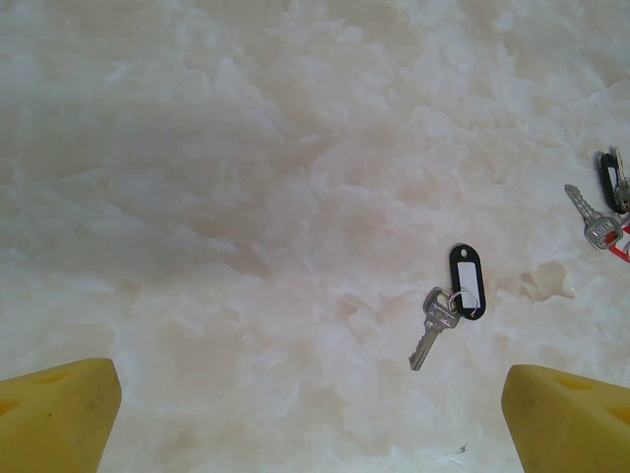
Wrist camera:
Going by the photo, to move the silver key at <596, 219> to where the black oval loop tag at <468, 283> is, would you go right or left?
left
Judging by the photo, are the gripper fingertips left of the separate key at <433, 330> or right of it?
left
To place the separate key at <433, 330> at the silver key at <596, 219>, would a person move it down or up in the picture?
up
